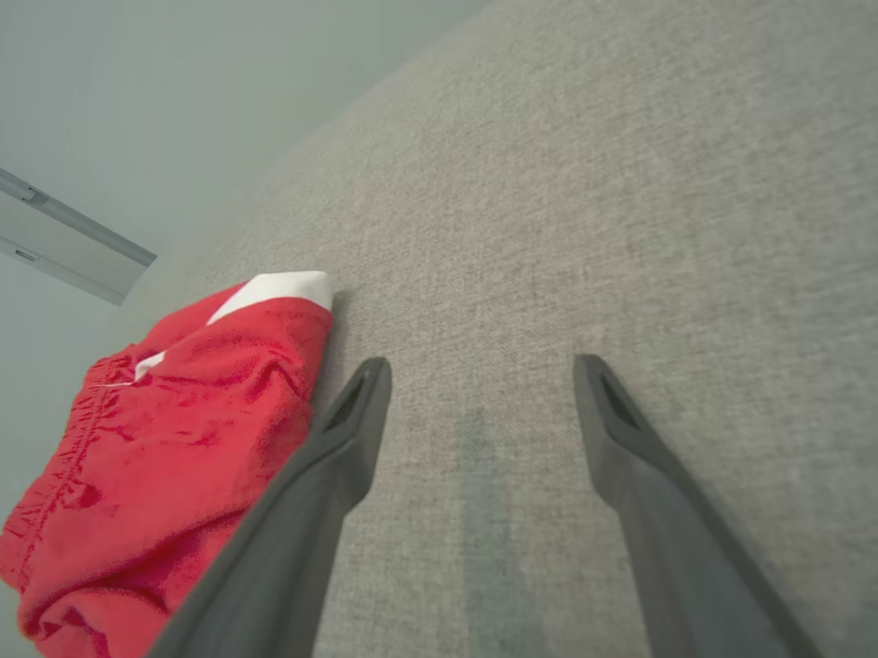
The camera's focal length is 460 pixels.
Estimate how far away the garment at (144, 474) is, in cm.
16.7
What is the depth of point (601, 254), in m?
0.119
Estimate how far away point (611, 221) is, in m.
0.122
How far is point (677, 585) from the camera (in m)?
0.062
